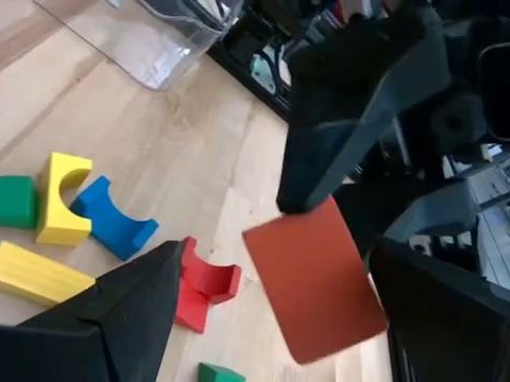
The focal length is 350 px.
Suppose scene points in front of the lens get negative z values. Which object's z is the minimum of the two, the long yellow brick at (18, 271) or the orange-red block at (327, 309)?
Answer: the long yellow brick
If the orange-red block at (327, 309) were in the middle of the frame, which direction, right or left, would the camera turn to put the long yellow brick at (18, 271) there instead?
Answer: left
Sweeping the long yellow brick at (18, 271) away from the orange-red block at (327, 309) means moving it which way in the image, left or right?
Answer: left
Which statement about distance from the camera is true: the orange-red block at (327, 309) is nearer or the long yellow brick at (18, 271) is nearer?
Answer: the orange-red block is nearer
